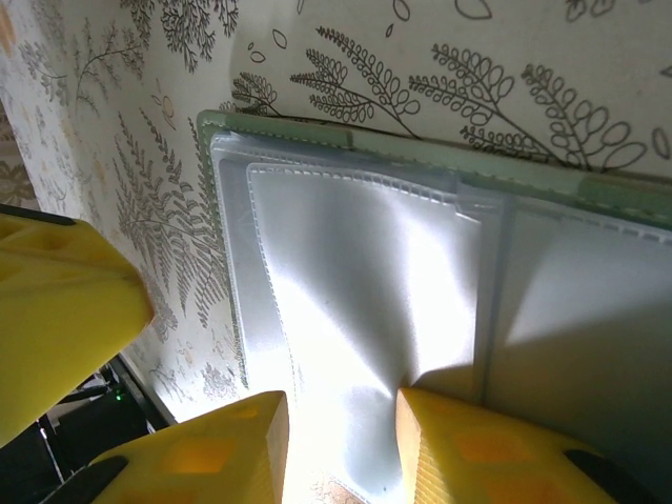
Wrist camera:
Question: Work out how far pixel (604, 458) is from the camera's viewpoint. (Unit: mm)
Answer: Roughly 60 mm from the viewpoint.

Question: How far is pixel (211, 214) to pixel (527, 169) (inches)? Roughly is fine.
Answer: About 5 in apart.

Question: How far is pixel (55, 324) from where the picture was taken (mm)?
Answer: Depth: 87 mm.

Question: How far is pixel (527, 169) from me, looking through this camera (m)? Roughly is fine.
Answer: Close to 0.06 m.

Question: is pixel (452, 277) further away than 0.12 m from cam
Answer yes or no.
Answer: No.

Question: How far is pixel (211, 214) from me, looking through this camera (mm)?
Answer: 149 mm.

